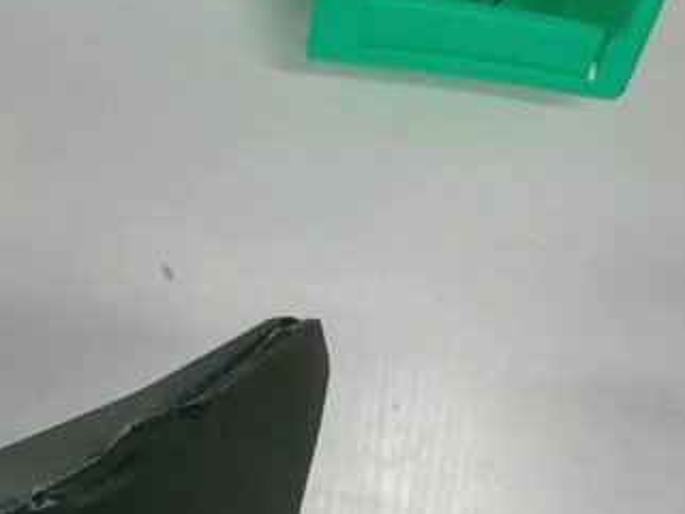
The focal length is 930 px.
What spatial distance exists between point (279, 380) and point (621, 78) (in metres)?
0.25

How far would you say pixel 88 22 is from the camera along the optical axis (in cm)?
33.9

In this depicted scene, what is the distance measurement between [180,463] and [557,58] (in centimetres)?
26.4

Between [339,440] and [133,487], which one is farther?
[339,440]

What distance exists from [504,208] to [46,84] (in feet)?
0.54

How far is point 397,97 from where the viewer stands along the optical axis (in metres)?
0.36

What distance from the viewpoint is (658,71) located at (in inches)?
15.12

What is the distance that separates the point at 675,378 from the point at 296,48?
0.645ft

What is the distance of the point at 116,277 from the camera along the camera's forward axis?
0.33 meters

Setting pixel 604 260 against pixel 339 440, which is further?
pixel 604 260

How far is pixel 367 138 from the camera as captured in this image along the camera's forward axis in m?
0.35

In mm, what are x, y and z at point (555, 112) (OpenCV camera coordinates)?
(86, -59, 370)

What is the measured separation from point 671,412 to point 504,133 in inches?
5.18

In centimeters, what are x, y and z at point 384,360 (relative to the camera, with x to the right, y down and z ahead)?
(1.6, 3.7, 34.2)

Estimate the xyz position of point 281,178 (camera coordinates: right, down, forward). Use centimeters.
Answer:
(-2.0, -2.8, 34.4)

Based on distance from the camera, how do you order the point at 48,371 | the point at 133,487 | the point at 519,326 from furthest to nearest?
the point at 519,326 > the point at 48,371 > the point at 133,487

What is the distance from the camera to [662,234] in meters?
0.37

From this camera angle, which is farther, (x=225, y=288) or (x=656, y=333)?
(x=656, y=333)

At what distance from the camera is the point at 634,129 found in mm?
377

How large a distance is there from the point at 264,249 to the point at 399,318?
0.05m

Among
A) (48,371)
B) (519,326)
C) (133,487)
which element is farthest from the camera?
(519,326)

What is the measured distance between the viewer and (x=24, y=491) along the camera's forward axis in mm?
86

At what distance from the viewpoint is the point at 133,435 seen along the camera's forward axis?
0.329ft
